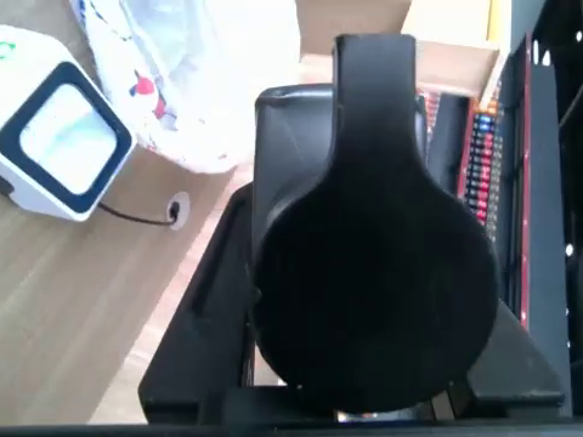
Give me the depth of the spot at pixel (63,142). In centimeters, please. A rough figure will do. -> about 28 cm
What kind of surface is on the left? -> It is a light brown, wood-look surface.
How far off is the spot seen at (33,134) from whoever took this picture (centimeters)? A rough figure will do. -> about 26 cm
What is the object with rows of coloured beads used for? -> Counting and doing arithmetic
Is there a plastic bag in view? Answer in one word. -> Yes
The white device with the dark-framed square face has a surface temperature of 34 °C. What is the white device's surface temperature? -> The white device's surface temperature is 34 °C.
